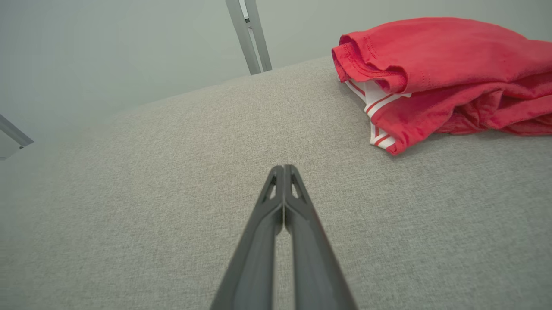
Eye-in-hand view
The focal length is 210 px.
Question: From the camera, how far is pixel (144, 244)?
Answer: 0.189 m

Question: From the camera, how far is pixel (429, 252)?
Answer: 0.140 m

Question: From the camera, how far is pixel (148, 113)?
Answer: 0.392 m

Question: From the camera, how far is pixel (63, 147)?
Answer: 0.380 m

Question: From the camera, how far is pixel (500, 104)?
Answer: 0.179 m

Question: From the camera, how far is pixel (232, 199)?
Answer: 0.200 m

